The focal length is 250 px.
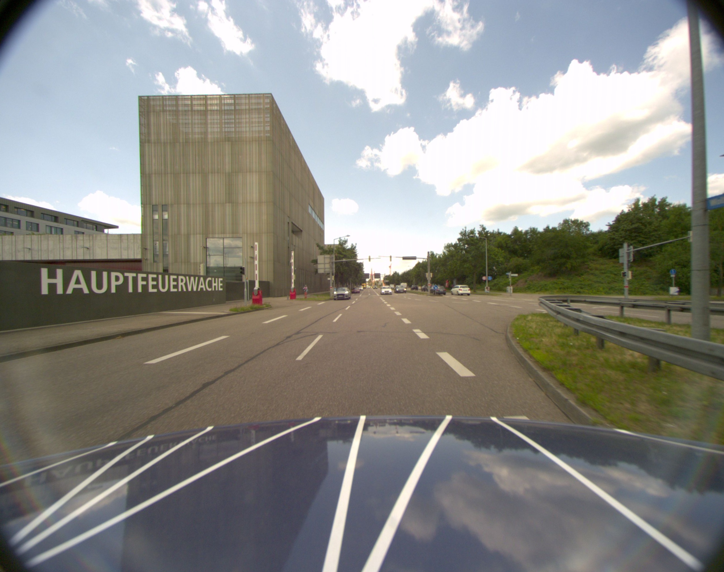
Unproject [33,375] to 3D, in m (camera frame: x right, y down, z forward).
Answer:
(-6.92, 1.81, 5.32)

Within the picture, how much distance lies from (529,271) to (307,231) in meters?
46.1

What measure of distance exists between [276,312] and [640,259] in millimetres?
60645

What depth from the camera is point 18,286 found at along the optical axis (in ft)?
30.0

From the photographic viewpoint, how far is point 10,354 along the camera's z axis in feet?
20.8

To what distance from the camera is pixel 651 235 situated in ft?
132

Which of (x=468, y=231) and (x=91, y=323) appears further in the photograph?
(x=468, y=231)

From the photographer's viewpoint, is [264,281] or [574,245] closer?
[264,281]

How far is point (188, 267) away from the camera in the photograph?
34.0m

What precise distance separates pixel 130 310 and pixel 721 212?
20.3 metres

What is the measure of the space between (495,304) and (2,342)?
24.9 m

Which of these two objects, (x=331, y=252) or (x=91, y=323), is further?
(x=331, y=252)

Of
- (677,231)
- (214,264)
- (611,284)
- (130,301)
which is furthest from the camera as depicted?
(677,231)

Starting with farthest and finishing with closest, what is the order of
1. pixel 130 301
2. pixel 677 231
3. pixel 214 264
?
pixel 677 231 > pixel 214 264 > pixel 130 301

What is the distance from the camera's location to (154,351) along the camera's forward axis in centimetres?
709

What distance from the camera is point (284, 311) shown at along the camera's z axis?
17.6 metres

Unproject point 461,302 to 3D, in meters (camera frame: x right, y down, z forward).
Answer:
(8.73, 1.21, 22.54)

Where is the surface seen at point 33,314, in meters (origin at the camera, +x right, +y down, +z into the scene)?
(-12.35, 0.97, 9.51)

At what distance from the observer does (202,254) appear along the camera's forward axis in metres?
33.9

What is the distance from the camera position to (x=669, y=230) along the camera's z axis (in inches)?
1705

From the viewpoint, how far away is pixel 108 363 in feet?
20.0

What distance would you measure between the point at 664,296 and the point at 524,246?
28950mm

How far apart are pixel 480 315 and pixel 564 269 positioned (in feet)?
130
